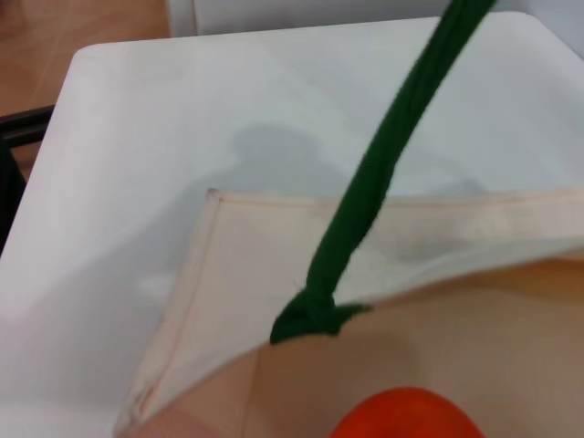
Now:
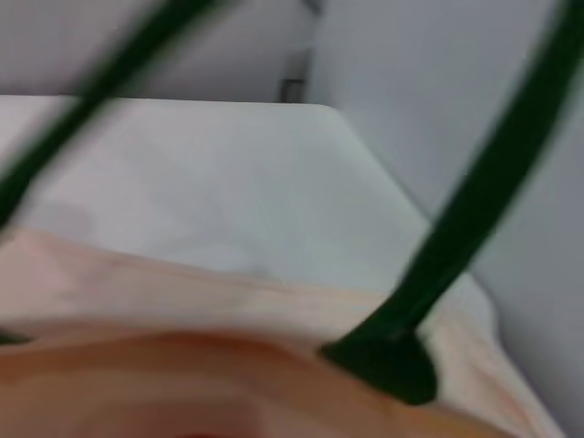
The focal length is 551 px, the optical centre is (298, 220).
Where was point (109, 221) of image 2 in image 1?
[350, 140]
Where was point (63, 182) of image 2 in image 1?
[305, 110]
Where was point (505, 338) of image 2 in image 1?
out of view
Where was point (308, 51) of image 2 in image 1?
out of view
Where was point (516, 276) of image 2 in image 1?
out of view
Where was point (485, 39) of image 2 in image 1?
out of view
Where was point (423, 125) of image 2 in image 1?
out of view
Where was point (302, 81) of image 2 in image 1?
out of view
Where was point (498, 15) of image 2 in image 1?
out of view
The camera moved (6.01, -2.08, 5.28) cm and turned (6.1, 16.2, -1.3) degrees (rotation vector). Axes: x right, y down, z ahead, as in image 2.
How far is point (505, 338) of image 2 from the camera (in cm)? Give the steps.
In image 1: out of view, so can't triangulate
Estimated depth ≈ 46.3 cm
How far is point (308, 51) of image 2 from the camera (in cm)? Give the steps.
In image 1: out of view, so can't triangulate
Estimated depth ≈ 79.2 cm
